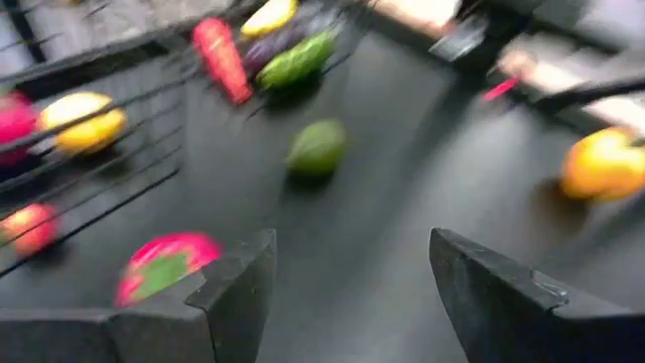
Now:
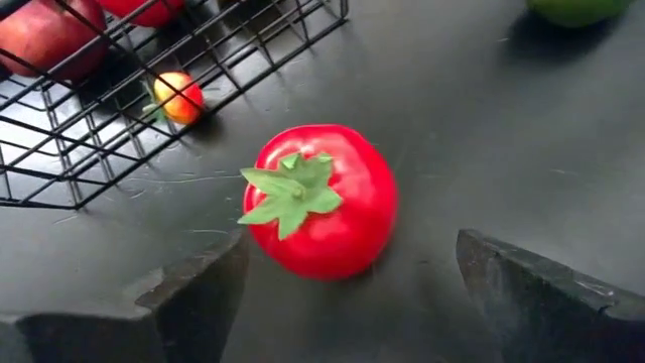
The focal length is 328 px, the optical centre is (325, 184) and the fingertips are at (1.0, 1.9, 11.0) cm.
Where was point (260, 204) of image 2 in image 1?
[140, 286]
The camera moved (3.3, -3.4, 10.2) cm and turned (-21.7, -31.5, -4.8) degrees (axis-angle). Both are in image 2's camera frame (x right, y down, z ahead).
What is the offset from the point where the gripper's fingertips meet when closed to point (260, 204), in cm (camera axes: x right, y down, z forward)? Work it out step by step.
Match in image 1: (140, 286)
Lens distortion: small
Without the rotation = (140, 286) rotated by (21.7, 31.5, 4.8) degrees = (339, 145)
Shift in x = 339 − 260 = 79 px
Pixels from centre = 339 − 325 = 14 px
Depth = (focal length × move right − pixels from centre × move ahead) / shift = (328 × 3.3 − 14 × 10.2) / 79 = (1082.4 − 142.8) / 79 = 939.6 / 79 = 11.9 cm
Right of the camera = (x − centre x) × depth / focal length = (260 − 325) × 11.9 / 328 = -2.4 cm
Down from the camera = (y − centre y) × depth / focal length = (204 − 184) × 11.9 / 328 = 0.7 cm
Offset = (right, down, depth) − fingertips = (-2.4, 0.7, 11.9) − (1.0, 1.9, 11.0) = (-3.4, -1.2, 0.9) cm
Between the fingers? maybe
